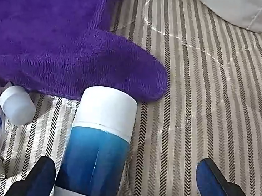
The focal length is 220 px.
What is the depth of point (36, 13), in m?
0.203
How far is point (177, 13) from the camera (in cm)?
20.2
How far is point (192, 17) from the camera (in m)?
0.199
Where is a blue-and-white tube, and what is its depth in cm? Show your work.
Pixel: (97, 152)
Edge pixels: (65, 147), (125, 162)
Apparent size = √((125 − 65)² + (162 − 147)²) = 62 px
True size ≈ 3.3 cm
Distance = focal length × true size / apparent size = 220 × 3.3 / 62 = 11.7 cm
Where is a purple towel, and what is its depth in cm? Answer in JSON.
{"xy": [22, 31], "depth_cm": 19.1}
